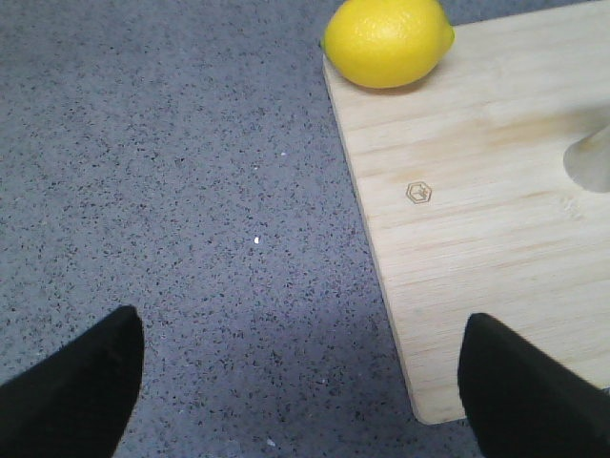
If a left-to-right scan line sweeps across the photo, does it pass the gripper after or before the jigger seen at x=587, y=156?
before

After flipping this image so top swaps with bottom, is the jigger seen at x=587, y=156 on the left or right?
right

